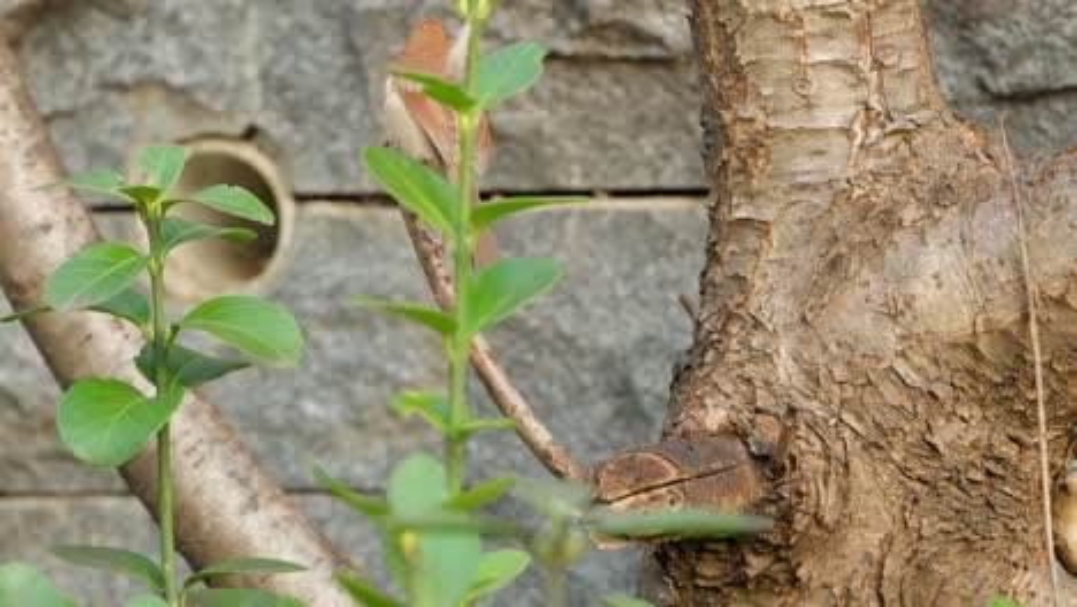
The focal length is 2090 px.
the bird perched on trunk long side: 0.121 m
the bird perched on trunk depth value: 1.025 m
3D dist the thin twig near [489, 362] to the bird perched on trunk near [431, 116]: 0.182 m
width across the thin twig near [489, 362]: 0.010 m
